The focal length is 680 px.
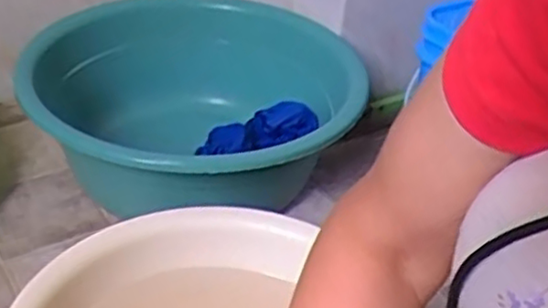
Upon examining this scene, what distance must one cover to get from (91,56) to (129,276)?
425mm

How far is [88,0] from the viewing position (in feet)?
3.570

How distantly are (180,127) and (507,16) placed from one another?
2.815ft

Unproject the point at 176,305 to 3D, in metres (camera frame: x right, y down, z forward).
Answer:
(-0.106, 0.165, 0.718)

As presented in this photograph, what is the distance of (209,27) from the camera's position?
1092 millimetres

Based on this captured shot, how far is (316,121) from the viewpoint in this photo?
98.5 cm

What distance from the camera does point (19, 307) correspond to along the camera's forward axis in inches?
23.61

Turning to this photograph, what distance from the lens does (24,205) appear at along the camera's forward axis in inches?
36.13

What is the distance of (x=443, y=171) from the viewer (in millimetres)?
318

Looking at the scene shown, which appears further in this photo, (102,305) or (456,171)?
(102,305)

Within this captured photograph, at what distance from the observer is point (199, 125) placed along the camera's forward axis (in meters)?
1.123

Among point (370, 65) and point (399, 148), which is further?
point (370, 65)

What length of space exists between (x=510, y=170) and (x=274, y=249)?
1.504ft

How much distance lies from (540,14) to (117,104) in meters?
0.840

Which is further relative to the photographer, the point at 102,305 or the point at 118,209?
the point at 118,209

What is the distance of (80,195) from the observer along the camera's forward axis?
0.950 meters

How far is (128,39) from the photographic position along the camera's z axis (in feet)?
3.385

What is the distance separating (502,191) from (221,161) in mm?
477

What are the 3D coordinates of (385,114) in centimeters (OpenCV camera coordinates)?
(17.9, -6.3, 111.9)

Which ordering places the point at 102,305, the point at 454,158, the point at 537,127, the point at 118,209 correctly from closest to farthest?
the point at 537,127, the point at 454,158, the point at 102,305, the point at 118,209

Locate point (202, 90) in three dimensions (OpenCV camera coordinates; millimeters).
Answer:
(-118, -104, 1113)

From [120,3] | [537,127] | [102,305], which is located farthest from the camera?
[120,3]

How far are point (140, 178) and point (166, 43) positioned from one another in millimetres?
369
